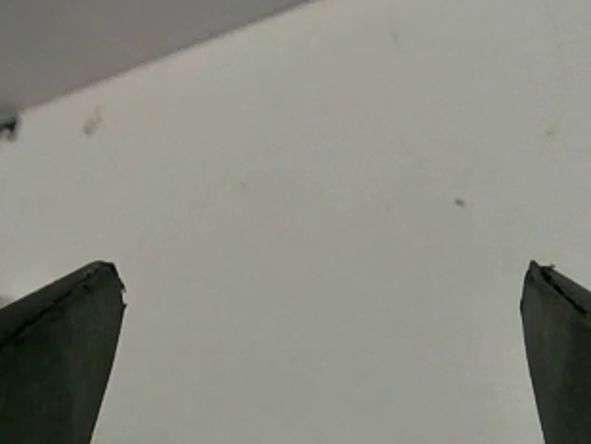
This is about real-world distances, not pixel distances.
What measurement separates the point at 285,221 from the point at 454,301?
16.7cm

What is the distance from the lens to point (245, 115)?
660 millimetres

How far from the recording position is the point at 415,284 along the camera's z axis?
490 mm

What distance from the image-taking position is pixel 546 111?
471 millimetres

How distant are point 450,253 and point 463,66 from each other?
0.140m

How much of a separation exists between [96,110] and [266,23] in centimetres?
24.1

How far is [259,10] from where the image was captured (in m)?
0.677

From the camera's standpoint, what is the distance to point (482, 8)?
1.746ft

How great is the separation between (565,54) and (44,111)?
0.627 m

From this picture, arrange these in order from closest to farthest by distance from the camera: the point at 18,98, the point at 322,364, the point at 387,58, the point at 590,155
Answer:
the point at 590,155 → the point at 322,364 → the point at 387,58 → the point at 18,98

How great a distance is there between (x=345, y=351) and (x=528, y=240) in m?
0.145

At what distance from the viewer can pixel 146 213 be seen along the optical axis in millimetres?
702

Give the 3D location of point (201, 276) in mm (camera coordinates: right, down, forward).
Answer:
(-76, 44, 626)

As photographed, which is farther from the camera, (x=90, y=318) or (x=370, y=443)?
(x=370, y=443)

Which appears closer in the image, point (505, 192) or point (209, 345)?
point (505, 192)

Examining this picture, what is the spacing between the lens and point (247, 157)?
639 mm

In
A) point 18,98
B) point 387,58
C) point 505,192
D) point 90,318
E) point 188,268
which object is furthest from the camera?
point 18,98

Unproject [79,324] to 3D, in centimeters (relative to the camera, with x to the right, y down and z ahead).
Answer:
(-3.6, 1.7, 12.9)

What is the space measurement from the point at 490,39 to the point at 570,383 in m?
0.440

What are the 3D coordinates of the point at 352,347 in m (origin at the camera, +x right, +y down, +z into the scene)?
(0.039, 0.084, 0.505)

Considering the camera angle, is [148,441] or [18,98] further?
[18,98]

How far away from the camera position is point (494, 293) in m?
0.452

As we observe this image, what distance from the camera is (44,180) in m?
0.839
